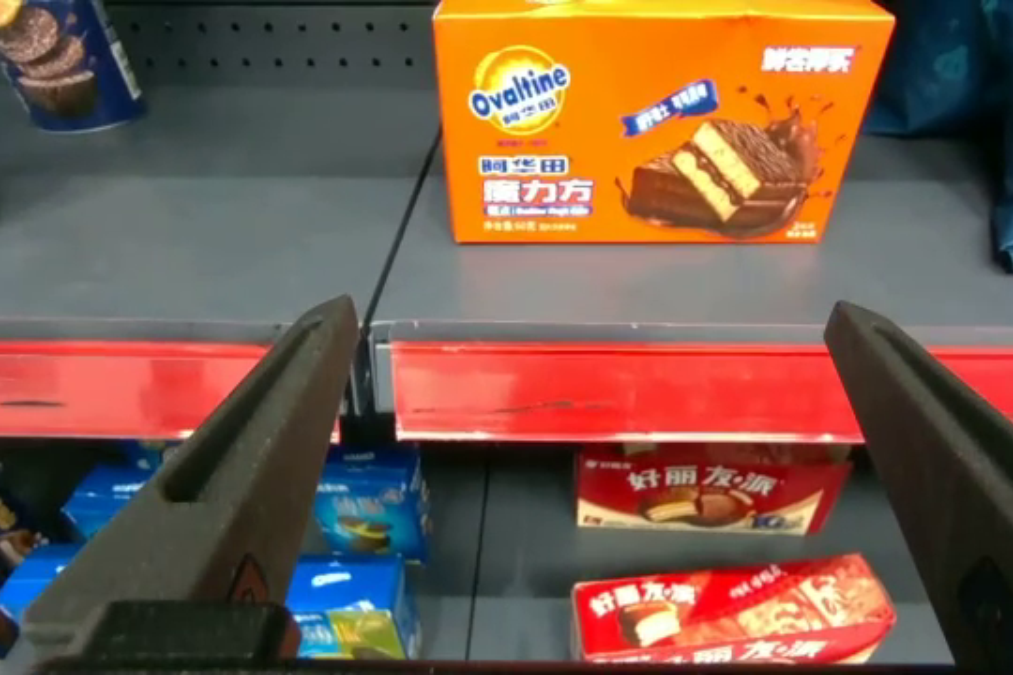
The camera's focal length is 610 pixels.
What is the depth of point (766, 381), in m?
0.240
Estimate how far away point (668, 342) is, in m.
0.243
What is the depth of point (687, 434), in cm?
24.5
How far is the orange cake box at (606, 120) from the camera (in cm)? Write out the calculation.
Actual span ≈ 17.1 cm
Edge pixels: (443, 120), (860, 120)
Apparent span = 860 − 443 = 417 px
Depth = focal length × actual span ÷ apparent span = 610 × 17.1 ÷ 417 = 25.0 cm
